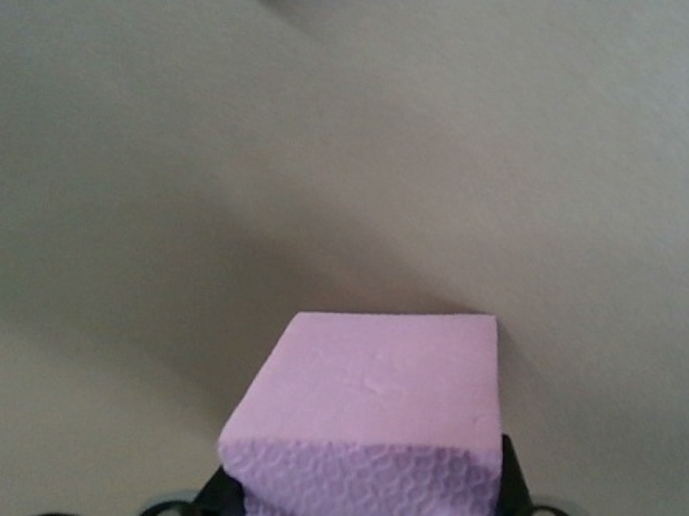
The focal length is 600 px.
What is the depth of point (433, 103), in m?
0.156
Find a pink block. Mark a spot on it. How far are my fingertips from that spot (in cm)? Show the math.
Where the fingertips would meet: pixel (376, 481), depth ≈ 16.4 cm
Pink block: pixel (359, 442), depth ≈ 11.7 cm
Forward = object depth - fingertip depth = 11.7 - 16.4 = -4.7 cm
Right of the fingertips ≈ 0.0 cm
Down from the fingertips ≈ -2.6 cm
Straight-line distance = sqrt(forward^2 + right^2 + down^2) = sqrt((-4.7)^2 + 0.0^2 + (-2.6)^2) = 5.4 cm
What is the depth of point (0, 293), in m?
0.191
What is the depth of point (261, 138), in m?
0.165
